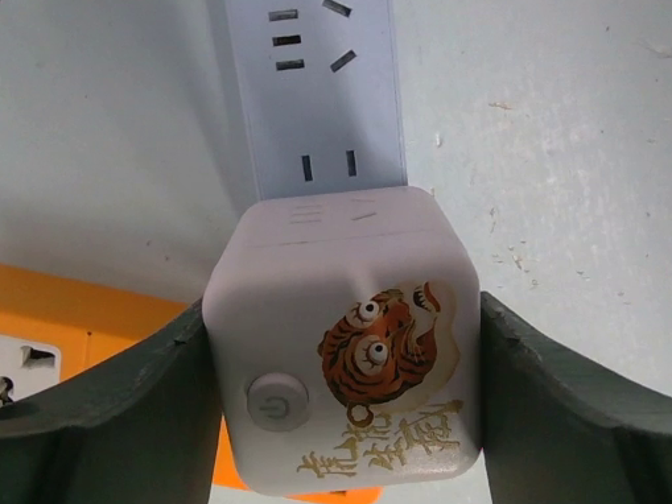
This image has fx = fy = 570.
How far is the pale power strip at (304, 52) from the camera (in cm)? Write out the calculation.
Actual span ≈ 4.3 cm
Endpoints: (234, 59), (392, 45)
Span in pixels = √((392 - 234)² + (59 - 45)²) = 159 px
Depth = focal length × actual span / span in pixels = 570 × 4.3 / 159 = 15.4 cm
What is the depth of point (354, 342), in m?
0.115
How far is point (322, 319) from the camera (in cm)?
11.4
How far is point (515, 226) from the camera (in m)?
0.198
